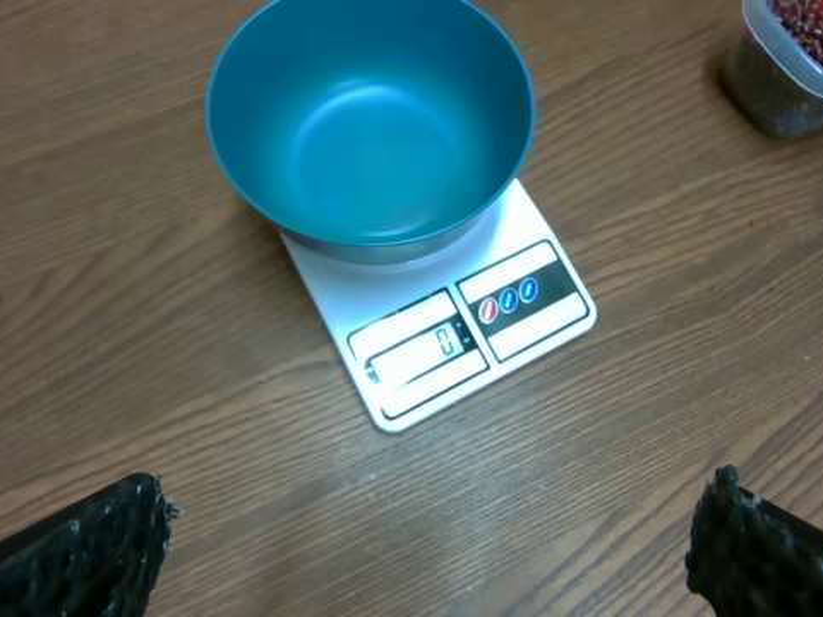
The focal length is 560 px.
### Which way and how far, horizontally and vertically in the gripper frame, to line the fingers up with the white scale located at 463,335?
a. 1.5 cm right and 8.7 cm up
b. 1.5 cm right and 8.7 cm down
b

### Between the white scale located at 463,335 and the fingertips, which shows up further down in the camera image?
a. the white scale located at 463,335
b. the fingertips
b

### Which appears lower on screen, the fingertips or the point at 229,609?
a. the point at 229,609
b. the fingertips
a

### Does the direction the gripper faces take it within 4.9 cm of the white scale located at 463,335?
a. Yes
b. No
b

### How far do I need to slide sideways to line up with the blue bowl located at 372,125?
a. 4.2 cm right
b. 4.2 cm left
b

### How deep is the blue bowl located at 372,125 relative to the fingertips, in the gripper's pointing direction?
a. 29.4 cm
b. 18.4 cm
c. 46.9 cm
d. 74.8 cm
a

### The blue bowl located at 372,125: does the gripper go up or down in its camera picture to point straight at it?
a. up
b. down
a

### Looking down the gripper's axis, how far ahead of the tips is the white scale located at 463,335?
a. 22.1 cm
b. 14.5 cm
a

